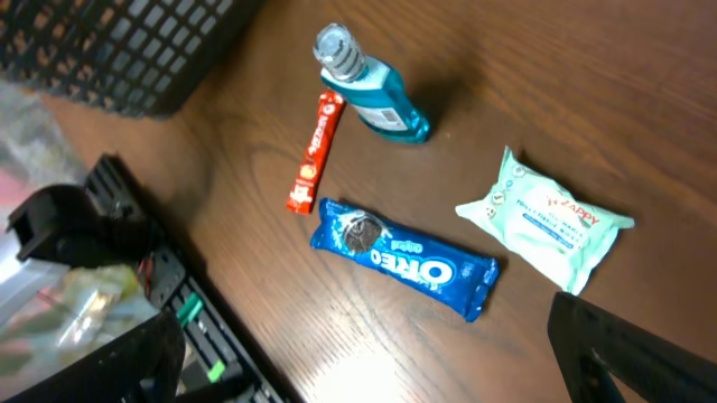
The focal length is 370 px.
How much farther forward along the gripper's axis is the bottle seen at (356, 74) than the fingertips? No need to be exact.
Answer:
23 centimetres ahead.
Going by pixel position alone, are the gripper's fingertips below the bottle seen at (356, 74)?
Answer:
Yes.
